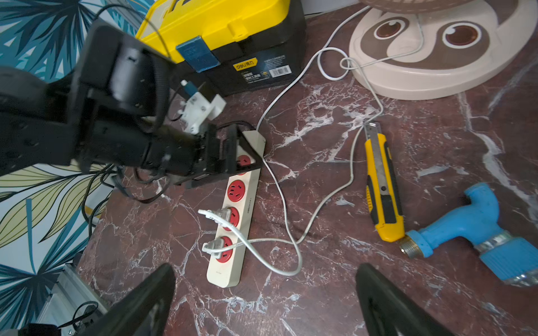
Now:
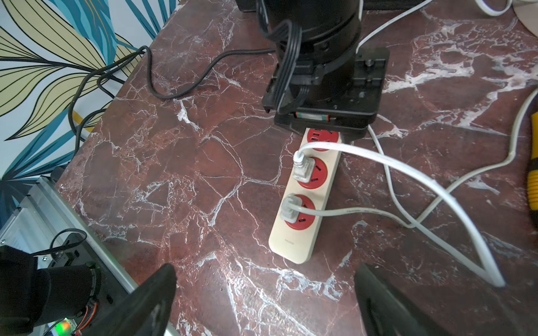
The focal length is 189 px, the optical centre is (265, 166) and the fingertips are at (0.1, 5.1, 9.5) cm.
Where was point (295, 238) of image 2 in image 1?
[221, 269]
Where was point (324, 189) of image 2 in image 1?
[238, 229]
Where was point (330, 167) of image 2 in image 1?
[241, 213]
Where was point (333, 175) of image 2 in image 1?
[247, 217]
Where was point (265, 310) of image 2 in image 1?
[220, 333]
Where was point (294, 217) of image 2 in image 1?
[217, 254]
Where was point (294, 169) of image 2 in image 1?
[218, 222]
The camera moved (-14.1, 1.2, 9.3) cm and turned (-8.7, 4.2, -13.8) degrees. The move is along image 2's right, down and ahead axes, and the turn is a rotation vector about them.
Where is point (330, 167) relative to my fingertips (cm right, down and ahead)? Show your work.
Match in image 1: (241, 213)
Lens distortion: small
Without the rotation = (241, 213) rotated by (8.7, -4.2, 13.8) degrees = (221, 176)
Shift in x = 221 - 330 = -109 px
Pixels from centre = 221 - 265 = -44 px
Depth = (focal length × move right - pixels from centre × move ahead) / shift = (189 × (-14.1) - (-44) × 9.3) / (-109) = (-2664.9 - (-409.2)) / (-109) = -2255.7 / (-109) = 20.7 cm
Right of the camera = (x - centre x) × depth / focal length = (330 - 265) × 20.7 / 189 = 7.1 cm
Down from the camera = (y - centre y) × depth / focal length = (167 - 166) × 20.7 / 189 = 0.1 cm
From the fingertips = (right, down, depth) - fingertips = (7.1, 0.1, 20.7) - (0.1, 5.1, 9.5) = (7.0, -5.0, 11.2) cm
Would the fingertips close on that exact spot? no
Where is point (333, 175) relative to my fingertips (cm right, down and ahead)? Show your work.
Match in image 1: (247, 217)
Lens distortion: small
Without the rotation = (247, 217) rotated by (8.7, -4.2, 13.8) degrees = (226, 181)
Shift in x = 226 - 333 = -107 px
Pixels from centre = 226 - 265 = -39 px
Depth = (focal length × move right - pixels from centre × move ahead) / shift = (189 × (-14.1) - (-39) × 9.3) / (-107) = (-2664.9 - (-362.7)) / (-107) = -2302.2 / (-107) = 21.5 cm
Right of the camera = (x - centre x) × depth / focal length = (333 - 265) × 21.5 / 189 = 7.7 cm
Down from the camera = (y - centre y) × depth / focal length = (175 - 166) × 21.5 / 189 = 1.0 cm
From the fingertips = (right, down, depth) - fingertips = (7.7, 1.0, 21.5) - (0.1, 5.1, 9.5) = (7.6, -4.1, 12.0) cm
Would the fingertips close on that exact spot? no
